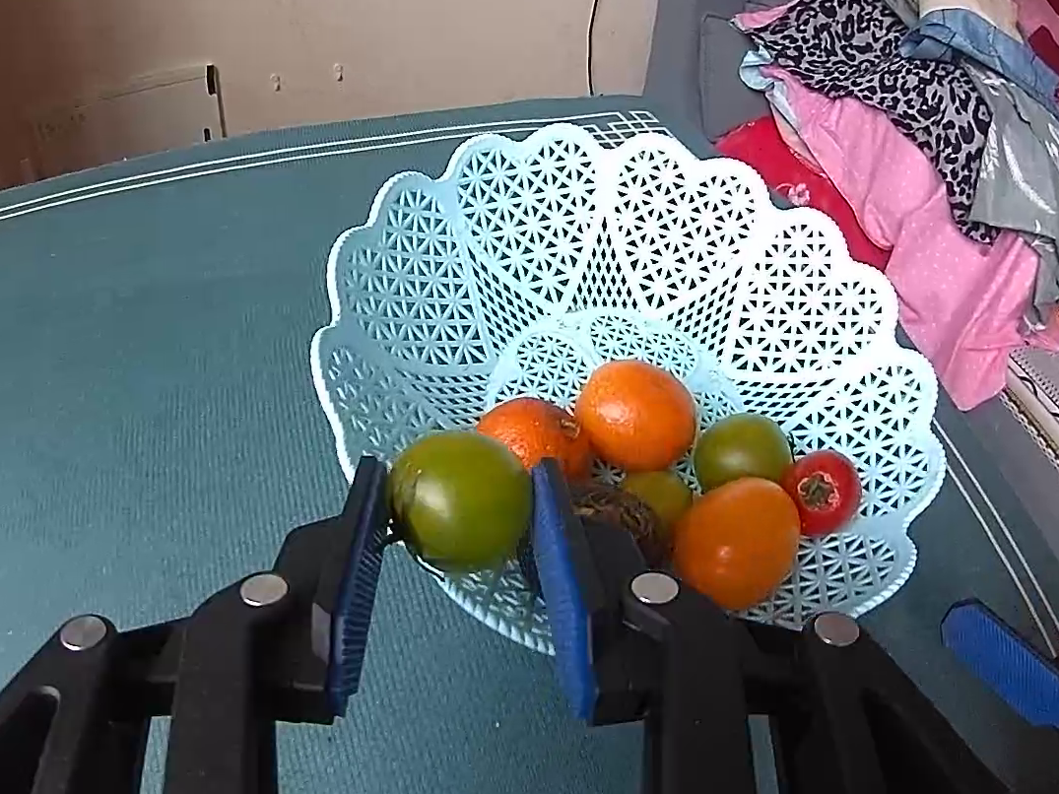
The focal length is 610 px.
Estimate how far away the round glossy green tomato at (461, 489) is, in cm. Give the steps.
Actual size ≈ 2.7 cm
Edge pixels: (461, 430), (461, 569)
Size in the image = 569 - 430 = 139 px
Depth = focal length * actual size / size in the image = 610 * 2.7 / 139 = 11.8 cm
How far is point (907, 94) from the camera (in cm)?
89.3
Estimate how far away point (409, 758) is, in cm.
13.8
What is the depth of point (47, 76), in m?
0.975
